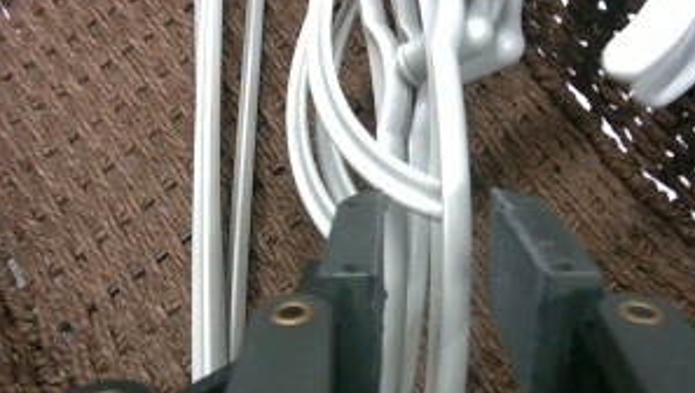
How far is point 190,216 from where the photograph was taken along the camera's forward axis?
9.03 inches

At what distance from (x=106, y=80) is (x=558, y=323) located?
0.799 ft

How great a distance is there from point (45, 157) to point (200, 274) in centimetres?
9.7

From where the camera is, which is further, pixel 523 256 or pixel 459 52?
pixel 459 52

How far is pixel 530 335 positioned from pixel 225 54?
212 millimetres

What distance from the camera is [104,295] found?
8.81 inches

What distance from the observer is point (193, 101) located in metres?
0.246

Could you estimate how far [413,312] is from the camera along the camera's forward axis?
13.4 cm

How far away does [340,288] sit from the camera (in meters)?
0.078

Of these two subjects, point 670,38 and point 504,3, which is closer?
point 670,38

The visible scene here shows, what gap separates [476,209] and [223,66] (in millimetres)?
136

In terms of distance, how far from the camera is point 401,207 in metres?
0.133

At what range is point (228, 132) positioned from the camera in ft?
0.784

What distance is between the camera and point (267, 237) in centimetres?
22.3

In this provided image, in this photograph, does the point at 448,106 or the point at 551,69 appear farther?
the point at 551,69

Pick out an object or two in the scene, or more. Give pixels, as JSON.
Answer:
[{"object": "hangers", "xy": [434, 92]}]

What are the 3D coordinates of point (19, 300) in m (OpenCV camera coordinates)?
(-0.138, 0.044, 0.229)

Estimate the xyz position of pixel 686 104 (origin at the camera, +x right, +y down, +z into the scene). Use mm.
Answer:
(115, -31, 160)
